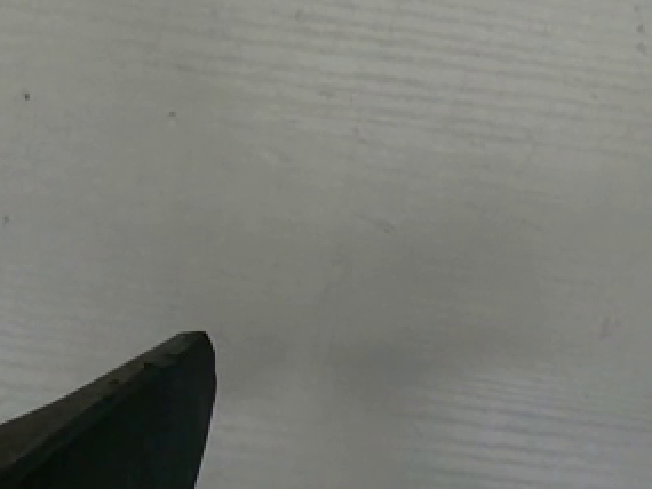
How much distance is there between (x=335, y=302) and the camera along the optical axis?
0.23m

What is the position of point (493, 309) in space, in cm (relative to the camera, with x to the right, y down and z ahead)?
(4.3, 1.7, 22.7)

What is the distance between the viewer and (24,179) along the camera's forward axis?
0.745 feet

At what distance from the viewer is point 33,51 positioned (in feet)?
0.74

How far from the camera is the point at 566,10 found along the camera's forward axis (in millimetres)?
221

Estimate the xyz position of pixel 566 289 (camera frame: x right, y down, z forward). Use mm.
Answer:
(62, 12, 226)

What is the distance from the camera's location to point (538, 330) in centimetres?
22.7

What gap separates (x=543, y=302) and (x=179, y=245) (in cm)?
9.1

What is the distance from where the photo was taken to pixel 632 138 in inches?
8.76

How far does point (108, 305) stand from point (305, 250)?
48 mm

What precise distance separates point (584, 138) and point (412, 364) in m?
0.07

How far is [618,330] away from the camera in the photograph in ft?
0.74

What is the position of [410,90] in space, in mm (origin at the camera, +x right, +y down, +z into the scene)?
(21, -38, 223)

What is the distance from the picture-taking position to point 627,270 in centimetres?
22.5

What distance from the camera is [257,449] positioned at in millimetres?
231

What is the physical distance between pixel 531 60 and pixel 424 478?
0.11m

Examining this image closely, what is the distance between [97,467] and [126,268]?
121mm

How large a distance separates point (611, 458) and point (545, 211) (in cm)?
6.8
